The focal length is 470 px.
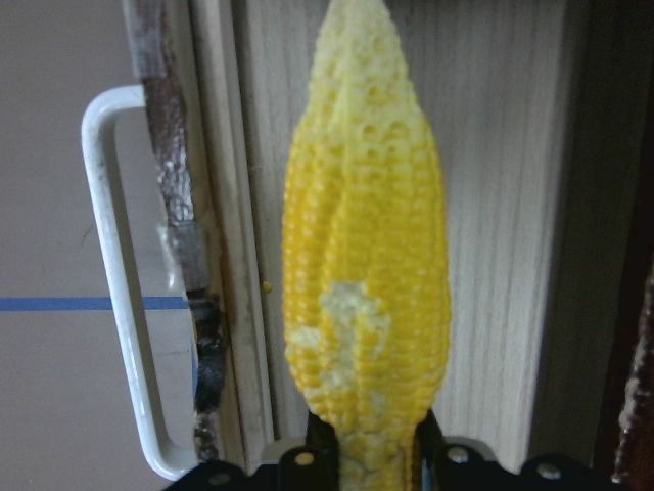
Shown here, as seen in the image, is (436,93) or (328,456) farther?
(436,93)

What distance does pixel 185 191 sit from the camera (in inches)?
5.40

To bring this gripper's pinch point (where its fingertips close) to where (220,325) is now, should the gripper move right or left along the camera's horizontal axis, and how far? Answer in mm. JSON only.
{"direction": "left", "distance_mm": 52}

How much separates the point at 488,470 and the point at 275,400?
137 millimetres

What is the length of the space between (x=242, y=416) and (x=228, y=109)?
0.121 metres

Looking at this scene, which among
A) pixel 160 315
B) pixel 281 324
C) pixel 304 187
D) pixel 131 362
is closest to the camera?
pixel 304 187

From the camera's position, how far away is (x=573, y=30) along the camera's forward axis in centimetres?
19.7

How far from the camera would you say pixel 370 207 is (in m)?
0.108

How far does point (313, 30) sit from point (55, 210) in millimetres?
224

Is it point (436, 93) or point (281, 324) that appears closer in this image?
point (436, 93)

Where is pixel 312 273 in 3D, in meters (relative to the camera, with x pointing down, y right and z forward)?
(0.006, -0.004, 0.115)

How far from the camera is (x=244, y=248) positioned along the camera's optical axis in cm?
17.7

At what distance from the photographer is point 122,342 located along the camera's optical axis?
0.627 feet

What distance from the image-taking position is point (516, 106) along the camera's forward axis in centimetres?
20.5

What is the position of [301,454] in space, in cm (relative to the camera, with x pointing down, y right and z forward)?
(4.9, -0.7, 11.2)

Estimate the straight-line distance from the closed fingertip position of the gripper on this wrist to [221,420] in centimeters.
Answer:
5.1

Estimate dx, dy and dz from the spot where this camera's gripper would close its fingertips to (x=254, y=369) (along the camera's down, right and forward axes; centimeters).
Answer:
(-0.8, -4.2, 3.0)

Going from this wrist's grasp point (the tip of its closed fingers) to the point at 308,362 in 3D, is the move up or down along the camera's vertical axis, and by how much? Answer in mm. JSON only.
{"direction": "up", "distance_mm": 28}

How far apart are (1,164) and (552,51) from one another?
1.057ft

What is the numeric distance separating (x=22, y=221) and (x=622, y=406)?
1.139ft

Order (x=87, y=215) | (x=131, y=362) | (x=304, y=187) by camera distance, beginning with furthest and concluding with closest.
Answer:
(x=87, y=215) > (x=131, y=362) > (x=304, y=187)

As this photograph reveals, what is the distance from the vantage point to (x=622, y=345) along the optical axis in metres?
0.156

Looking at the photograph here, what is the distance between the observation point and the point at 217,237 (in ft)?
0.542

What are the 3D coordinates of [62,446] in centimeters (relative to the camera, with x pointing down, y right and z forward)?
(15.4, -20.7, 36.6)

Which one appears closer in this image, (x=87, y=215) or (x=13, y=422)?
(x=87, y=215)

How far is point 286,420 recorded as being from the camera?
233 millimetres

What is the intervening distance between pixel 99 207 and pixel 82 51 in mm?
170
